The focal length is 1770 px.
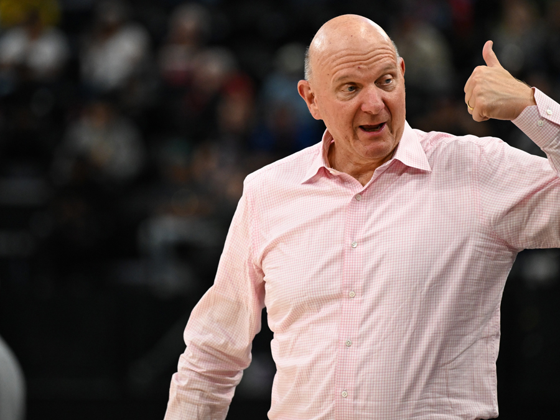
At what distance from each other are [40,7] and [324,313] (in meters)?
15.1

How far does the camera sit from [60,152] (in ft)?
56.4

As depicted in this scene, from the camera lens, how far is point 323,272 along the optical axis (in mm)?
4640

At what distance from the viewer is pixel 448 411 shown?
171 inches

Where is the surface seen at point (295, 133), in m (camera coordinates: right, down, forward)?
(0.14, -0.70, 16.19)

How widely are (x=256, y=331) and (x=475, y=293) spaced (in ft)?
2.83

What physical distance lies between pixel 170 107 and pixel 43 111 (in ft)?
4.26

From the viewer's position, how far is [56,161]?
17.0 meters

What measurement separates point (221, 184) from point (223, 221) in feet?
3.32

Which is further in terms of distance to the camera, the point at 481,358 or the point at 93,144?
the point at 93,144

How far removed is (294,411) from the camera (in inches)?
186

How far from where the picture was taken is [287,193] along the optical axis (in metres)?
4.98

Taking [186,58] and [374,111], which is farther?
[186,58]

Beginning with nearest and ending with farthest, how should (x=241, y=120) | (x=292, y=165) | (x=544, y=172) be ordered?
(x=544, y=172) → (x=292, y=165) → (x=241, y=120)

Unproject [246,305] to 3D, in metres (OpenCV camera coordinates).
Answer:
(-0.10, 0.27, 5.07)

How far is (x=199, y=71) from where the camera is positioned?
689 inches

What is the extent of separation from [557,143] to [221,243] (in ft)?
34.0

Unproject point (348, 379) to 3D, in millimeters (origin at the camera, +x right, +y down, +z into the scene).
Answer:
(172, 428, 4468)

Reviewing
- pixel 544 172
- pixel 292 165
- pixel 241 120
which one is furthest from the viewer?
pixel 241 120

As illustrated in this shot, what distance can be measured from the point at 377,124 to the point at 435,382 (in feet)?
2.41

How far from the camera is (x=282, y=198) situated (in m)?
4.99

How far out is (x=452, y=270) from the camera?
4.45 metres
